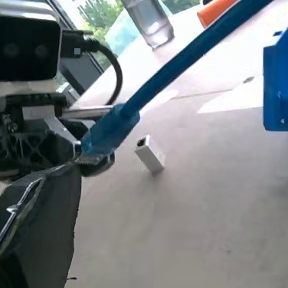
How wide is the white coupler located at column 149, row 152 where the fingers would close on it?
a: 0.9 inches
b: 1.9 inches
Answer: a: 0.9 inches
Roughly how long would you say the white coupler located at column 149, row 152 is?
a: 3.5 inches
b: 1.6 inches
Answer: b: 1.6 inches
